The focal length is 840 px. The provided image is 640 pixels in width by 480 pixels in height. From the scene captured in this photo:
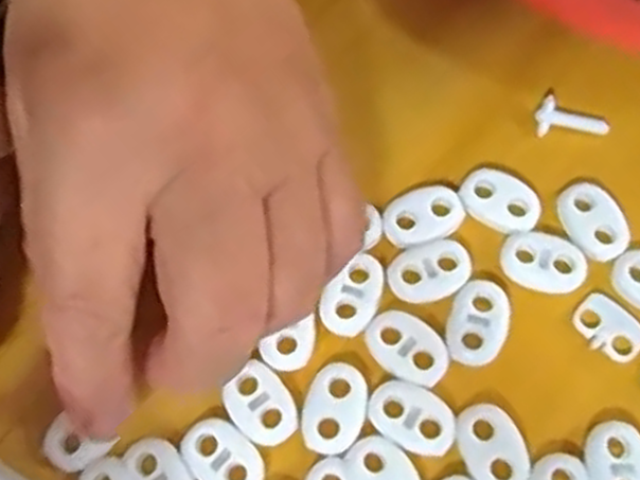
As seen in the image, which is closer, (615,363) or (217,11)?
(217,11)

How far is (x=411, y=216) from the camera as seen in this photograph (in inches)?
8.96

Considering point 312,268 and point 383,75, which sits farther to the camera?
point 383,75

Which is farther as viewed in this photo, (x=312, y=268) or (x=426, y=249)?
(x=426, y=249)

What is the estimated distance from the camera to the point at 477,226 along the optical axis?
0.230m

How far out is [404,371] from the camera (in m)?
0.215

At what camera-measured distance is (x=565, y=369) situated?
0.217 m

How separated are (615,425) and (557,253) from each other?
45 millimetres

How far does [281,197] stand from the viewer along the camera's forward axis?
18.3 centimetres

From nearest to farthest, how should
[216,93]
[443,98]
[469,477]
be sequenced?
1. [216,93]
2. [469,477]
3. [443,98]

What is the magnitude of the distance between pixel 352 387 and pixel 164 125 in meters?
0.085

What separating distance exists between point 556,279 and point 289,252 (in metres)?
0.077

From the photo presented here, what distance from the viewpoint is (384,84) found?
0.256m

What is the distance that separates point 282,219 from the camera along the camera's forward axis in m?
0.183

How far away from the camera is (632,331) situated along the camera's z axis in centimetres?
21.7

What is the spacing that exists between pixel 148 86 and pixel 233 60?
2.0cm

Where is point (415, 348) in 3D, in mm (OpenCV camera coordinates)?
(25, 27, 216)

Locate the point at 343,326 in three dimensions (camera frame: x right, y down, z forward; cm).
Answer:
(0.6, 2.2, 22.1)

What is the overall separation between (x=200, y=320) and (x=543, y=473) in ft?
0.306

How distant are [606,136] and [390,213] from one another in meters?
0.066

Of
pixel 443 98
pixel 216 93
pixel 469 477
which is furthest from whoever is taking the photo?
pixel 443 98

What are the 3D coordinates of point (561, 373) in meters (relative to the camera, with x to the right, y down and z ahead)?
(0.062, 0.034, 0.217)

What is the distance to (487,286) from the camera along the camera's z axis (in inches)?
8.74
